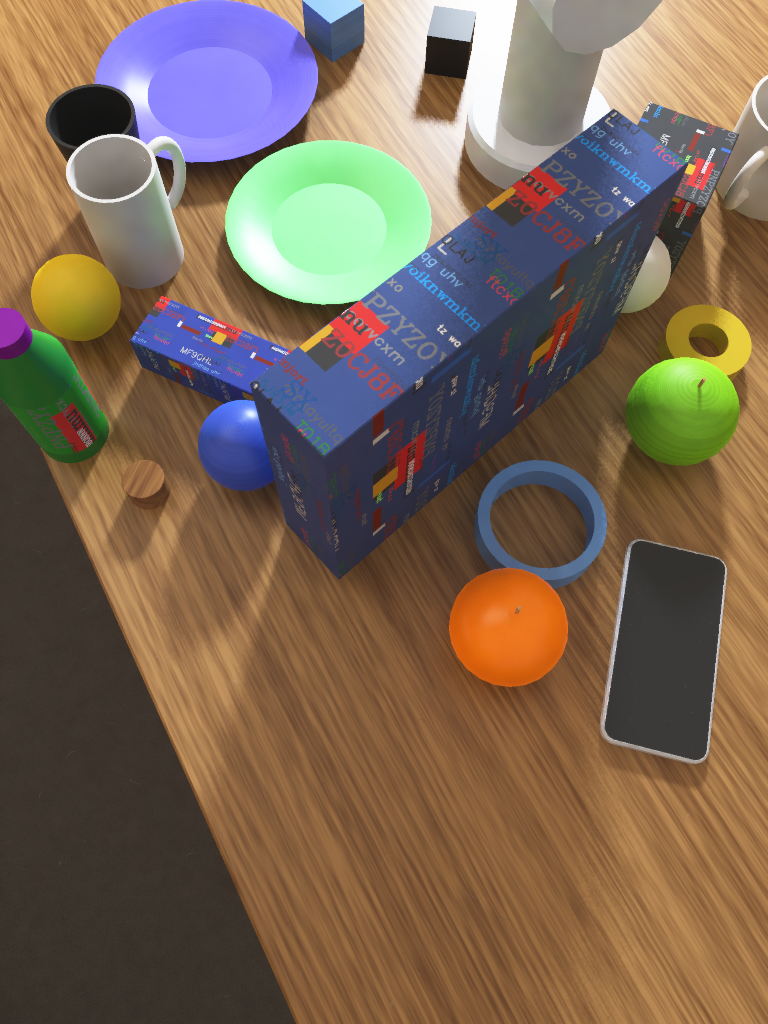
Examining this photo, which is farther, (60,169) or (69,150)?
(60,169)

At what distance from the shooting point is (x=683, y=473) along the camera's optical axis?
2.135ft

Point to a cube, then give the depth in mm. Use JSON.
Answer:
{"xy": [334, 26], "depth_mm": 778}

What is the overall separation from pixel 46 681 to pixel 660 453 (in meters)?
0.989

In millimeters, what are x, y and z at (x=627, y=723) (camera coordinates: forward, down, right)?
(570, 143, 165)

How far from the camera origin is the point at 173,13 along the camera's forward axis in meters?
0.808

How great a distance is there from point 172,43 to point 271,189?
20.7cm

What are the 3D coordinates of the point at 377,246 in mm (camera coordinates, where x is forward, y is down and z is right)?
(724, -229, -6)

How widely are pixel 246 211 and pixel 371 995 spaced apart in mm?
604

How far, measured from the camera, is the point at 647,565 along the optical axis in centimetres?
61.3

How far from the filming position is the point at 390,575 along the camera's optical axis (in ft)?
2.022

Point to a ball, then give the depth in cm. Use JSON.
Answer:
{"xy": [235, 447], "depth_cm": 58.4}

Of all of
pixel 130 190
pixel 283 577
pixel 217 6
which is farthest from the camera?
pixel 217 6

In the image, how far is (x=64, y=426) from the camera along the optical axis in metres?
0.599

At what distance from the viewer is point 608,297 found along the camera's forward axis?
1.923ft

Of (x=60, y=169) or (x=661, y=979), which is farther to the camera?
(x=60, y=169)

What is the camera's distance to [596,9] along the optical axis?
23.34 inches

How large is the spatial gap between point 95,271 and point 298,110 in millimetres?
259

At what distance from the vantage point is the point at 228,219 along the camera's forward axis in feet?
2.354
